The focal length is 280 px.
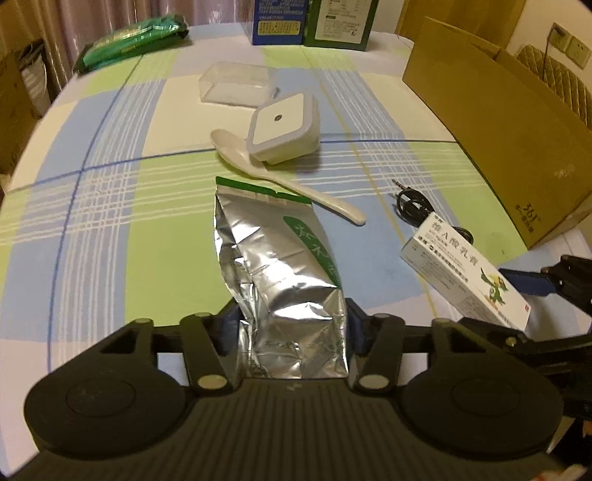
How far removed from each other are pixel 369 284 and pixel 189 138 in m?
0.22

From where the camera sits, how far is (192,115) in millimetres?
270

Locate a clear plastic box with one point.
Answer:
[237, 85]

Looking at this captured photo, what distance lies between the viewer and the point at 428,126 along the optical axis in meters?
0.32

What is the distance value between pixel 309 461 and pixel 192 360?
0.04 metres

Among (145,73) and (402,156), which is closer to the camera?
(402,156)

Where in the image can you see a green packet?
[130,41]

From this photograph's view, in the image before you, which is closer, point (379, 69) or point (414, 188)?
point (414, 188)

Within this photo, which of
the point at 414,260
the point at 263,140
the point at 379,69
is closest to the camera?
the point at 414,260

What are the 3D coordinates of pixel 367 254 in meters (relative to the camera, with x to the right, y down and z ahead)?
(0.056, 0.013, 0.204)

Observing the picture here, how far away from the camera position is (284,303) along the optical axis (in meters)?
0.12

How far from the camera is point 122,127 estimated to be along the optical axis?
25.3 cm

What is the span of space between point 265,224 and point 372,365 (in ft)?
0.31

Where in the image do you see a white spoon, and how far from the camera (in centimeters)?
(281, 178), 23.3 centimeters

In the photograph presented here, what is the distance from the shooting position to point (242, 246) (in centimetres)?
13.5

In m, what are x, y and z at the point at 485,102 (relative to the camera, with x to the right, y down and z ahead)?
(0.228, -0.160, 0.241)

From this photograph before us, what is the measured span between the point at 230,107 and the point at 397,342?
0.29m

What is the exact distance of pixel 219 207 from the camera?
0.477 ft

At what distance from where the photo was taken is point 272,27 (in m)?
0.37

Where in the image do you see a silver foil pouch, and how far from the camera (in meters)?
(278, 259), 0.132 meters

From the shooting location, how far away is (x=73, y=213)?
0.19 m
